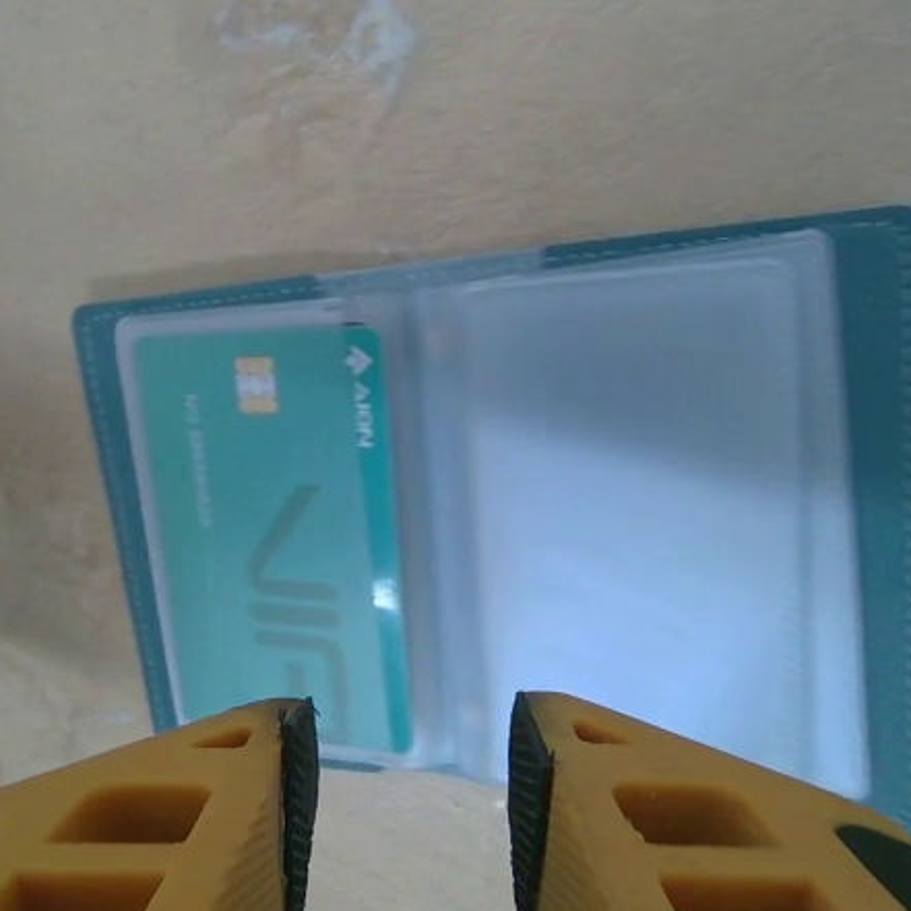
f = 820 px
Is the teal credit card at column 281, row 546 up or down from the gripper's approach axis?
down
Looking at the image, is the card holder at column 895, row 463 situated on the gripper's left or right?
right
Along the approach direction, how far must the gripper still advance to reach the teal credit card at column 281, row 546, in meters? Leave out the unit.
0.067
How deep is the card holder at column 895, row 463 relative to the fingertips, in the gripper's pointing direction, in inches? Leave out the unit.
1.8
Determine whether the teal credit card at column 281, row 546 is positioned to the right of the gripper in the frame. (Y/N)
N
